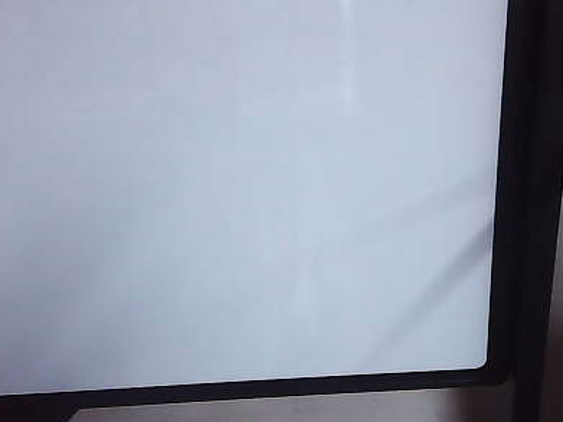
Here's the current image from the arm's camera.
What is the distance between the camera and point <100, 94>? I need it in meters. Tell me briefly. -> Point <100, 94> sits about 0.408 m away.
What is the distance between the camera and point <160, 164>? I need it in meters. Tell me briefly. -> Point <160, 164> sits about 0.424 m away.
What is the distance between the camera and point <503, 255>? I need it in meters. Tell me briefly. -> Point <503, 255> sits about 0.432 m away.
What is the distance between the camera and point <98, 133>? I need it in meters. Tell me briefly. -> Point <98, 133> sits about 0.418 m away.
